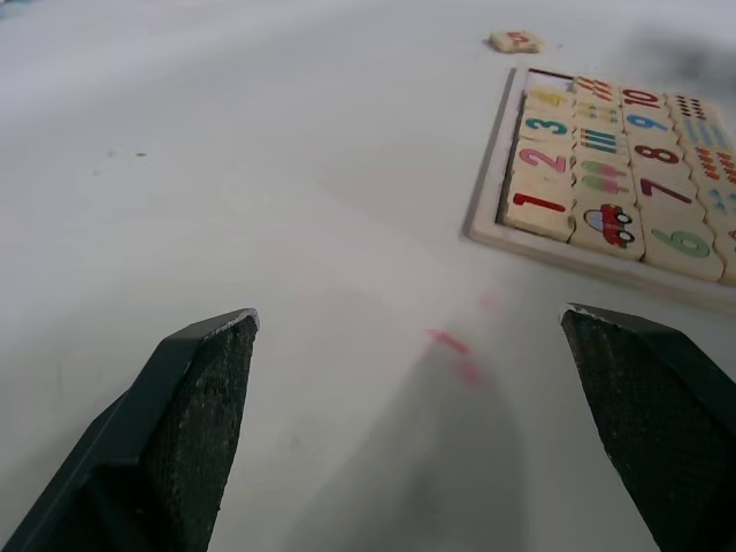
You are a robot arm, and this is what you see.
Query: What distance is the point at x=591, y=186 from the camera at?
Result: 201 mm
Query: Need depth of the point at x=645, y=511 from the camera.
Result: 74 mm
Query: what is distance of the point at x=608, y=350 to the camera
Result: 85 mm
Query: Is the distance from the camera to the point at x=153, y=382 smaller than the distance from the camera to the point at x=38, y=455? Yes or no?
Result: Yes
